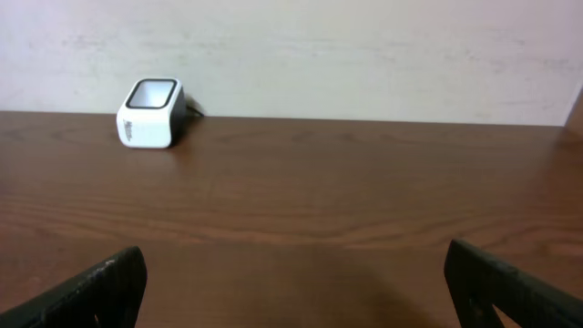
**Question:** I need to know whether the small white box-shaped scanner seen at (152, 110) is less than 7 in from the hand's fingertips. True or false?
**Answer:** False

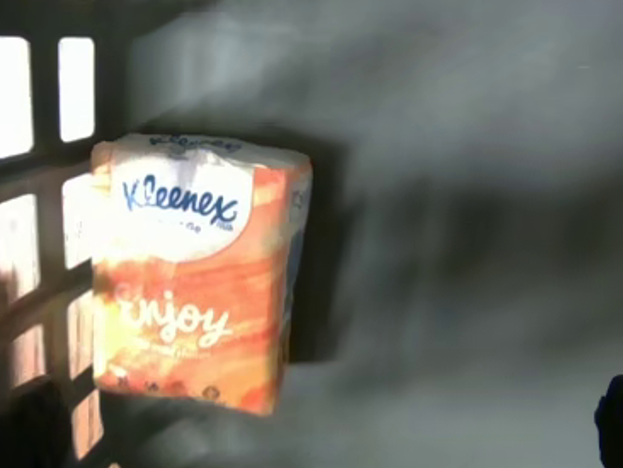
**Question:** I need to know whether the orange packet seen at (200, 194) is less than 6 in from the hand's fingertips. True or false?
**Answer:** True

